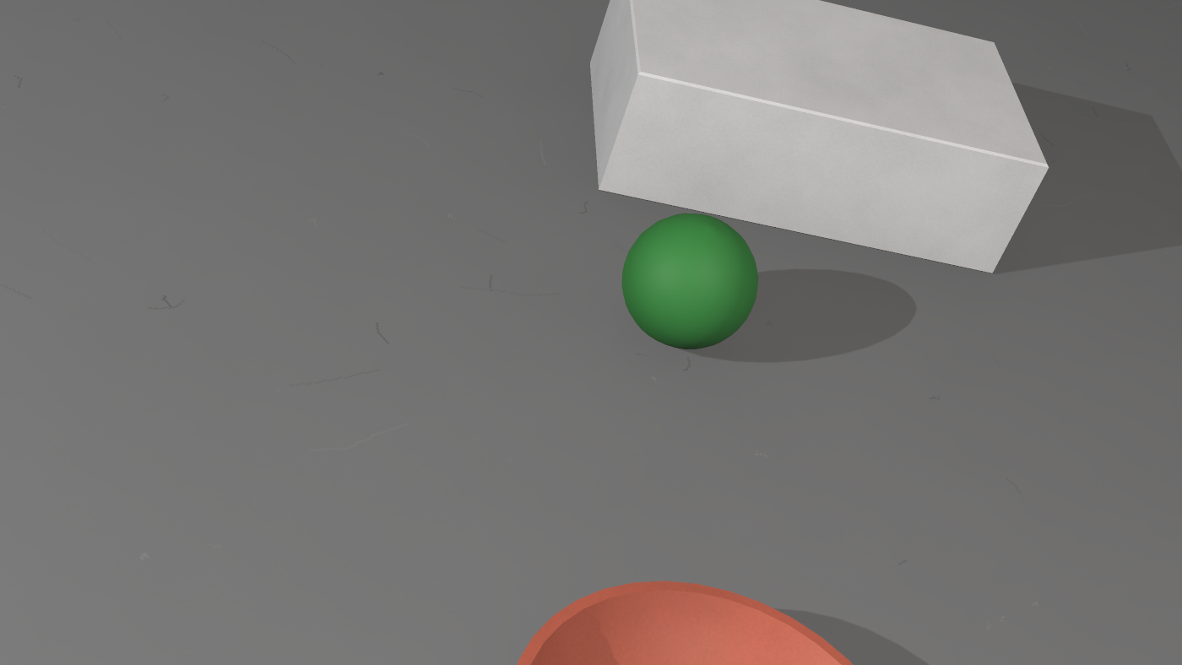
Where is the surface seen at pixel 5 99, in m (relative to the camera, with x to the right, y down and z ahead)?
(-0.188, -0.075, 0.545)

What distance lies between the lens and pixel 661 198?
602 millimetres

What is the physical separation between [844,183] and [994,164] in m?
0.053

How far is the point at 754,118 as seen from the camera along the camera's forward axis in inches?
22.93

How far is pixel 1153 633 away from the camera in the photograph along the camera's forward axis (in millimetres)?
500

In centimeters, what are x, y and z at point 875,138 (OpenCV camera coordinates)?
(9.9, -6.7, 58.9)

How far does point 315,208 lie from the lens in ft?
1.792

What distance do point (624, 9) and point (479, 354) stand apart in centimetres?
16.8

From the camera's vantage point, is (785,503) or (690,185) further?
(690,185)

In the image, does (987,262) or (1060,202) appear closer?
(987,262)

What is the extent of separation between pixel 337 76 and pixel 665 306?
6.67 inches

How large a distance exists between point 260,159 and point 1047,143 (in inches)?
13.60

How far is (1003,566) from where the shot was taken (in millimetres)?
505

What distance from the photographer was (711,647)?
0.433 metres

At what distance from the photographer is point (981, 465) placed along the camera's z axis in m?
0.539

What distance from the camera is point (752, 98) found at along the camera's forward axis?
57.8 cm

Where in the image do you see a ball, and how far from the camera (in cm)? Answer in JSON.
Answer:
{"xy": [690, 281], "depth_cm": 51.3}

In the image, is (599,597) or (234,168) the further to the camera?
(234,168)
